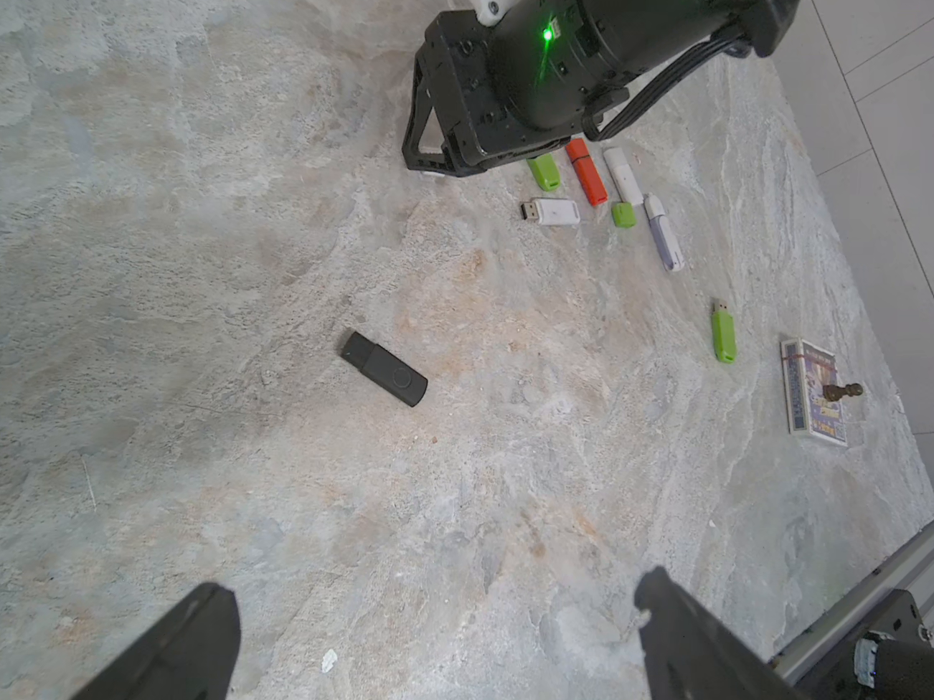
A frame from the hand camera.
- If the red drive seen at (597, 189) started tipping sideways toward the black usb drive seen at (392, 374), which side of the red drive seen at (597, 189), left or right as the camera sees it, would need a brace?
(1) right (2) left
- (2) left
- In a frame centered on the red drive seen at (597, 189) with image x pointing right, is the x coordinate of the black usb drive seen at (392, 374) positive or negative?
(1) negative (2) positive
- (1) negative
